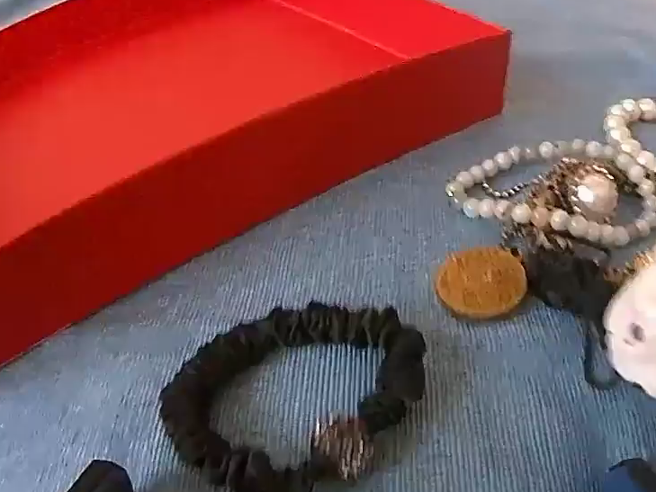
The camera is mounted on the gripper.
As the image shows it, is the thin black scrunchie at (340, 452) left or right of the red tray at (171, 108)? Right
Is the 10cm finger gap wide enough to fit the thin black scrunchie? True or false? True
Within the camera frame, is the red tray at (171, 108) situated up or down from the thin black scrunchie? Up
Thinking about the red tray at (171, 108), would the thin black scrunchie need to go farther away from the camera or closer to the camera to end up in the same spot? Farther
